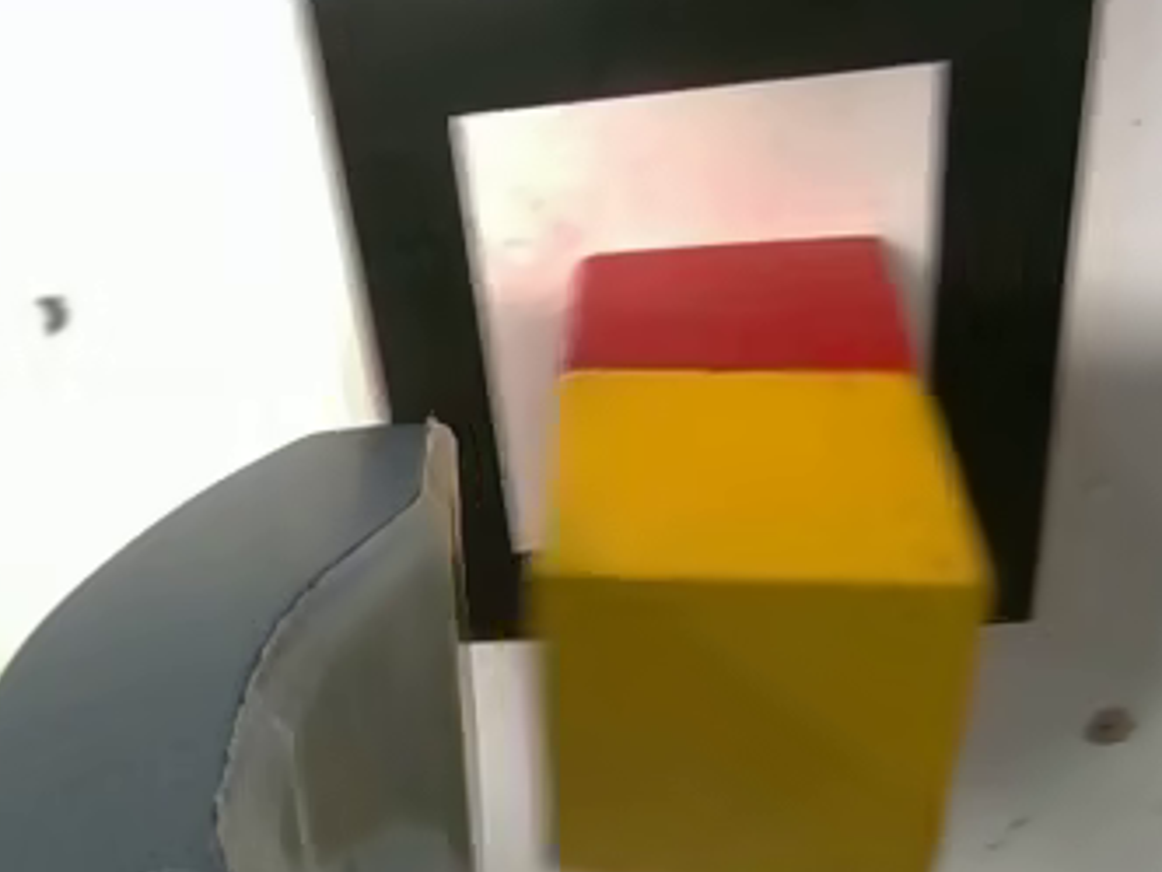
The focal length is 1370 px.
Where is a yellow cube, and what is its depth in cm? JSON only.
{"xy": [764, 590], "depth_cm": 12.3}
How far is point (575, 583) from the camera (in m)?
0.12
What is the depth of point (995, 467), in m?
0.20
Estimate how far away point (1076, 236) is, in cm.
17.9
